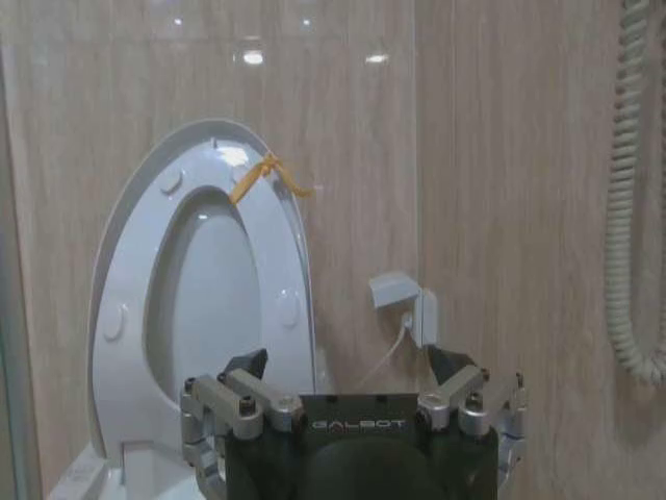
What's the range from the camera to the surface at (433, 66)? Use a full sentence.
In this image, the depth of the surface at (433, 66) is roughly 787 mm.
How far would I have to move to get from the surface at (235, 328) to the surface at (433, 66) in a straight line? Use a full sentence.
The Euclidean distance from the surface at (235, 328) to the surface at (433, 66) measures 618 mm.
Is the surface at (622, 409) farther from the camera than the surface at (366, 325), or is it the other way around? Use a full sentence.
Depth comparison of the surface at (622, 409) and the surface at (366, 325): the farther is the surface at (366, 325).
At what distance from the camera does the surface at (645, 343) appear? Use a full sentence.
The depth at the surface at (645, 343) is 282 mm.
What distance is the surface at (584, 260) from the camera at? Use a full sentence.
In this image, the depth of the surface at (584, 260) is roughly 365 mm.
